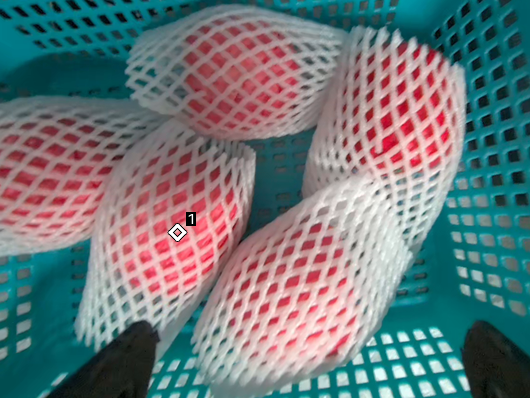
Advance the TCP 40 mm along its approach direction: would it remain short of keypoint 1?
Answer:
Yes.
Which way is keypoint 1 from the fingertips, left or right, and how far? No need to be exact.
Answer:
70 mm left.
